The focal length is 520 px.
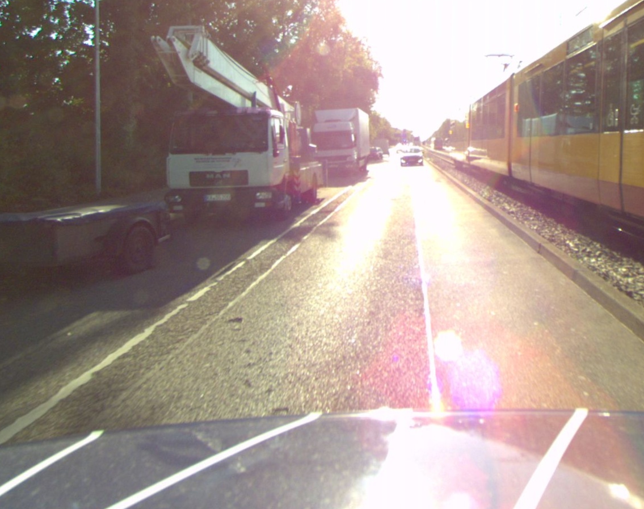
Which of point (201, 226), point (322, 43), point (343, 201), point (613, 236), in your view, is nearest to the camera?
point (613, 236)

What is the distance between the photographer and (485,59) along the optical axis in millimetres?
20906

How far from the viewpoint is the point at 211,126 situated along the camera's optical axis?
35.3 ft

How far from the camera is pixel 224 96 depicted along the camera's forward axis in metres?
10.4

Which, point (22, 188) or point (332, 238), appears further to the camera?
point (22, 188)

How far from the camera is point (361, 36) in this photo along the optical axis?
46277 mm

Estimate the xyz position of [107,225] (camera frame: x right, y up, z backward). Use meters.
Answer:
(-2.57, 0.41, -6.97)

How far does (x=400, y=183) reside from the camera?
21.9m

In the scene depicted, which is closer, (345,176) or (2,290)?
(2,290)

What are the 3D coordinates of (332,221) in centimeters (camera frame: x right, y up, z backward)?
(32, 76, -1185)

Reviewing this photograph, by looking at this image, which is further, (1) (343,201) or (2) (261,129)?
(1) (343,201)

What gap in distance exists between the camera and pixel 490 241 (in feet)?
27.6

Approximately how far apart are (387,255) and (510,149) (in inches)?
279

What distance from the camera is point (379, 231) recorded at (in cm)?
1010

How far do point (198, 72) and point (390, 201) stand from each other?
775 cm

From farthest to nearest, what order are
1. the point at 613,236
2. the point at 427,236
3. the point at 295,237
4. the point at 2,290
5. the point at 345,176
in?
1. the point at 345,176
2. the point at 295,237
3. the point at 427,236
4. the point at 613,236
5. the point at 2,290

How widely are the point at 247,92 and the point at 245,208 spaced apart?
2876 mm

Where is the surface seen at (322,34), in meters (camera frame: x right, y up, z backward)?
(0.06, 16.82, -38.19)

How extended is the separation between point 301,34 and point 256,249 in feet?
119

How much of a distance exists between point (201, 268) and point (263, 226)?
3.72 m

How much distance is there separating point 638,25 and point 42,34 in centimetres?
2737

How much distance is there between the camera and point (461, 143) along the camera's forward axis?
25.8 meters

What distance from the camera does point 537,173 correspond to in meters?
10.0
